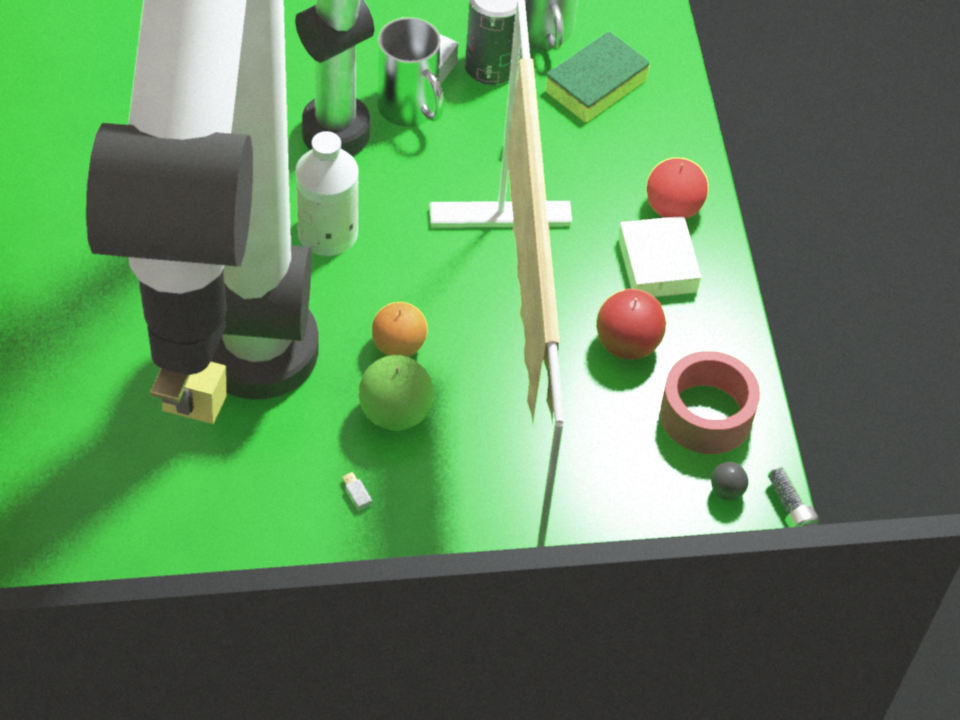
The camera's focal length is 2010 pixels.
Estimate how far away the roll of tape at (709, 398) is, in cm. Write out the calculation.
Physical size ≈ 11.1 cm
Edges: (695, 451), (723, 352)
Apparent size = √((723 - 695)² + (451 - 352)²) = 103 px
Distance = focal length · physical size / apparent size = 2010 · 11.1 / 103 = 216.6 cm
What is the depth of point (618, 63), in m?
2.402
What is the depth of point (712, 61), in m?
3.314
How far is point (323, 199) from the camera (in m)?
2.172
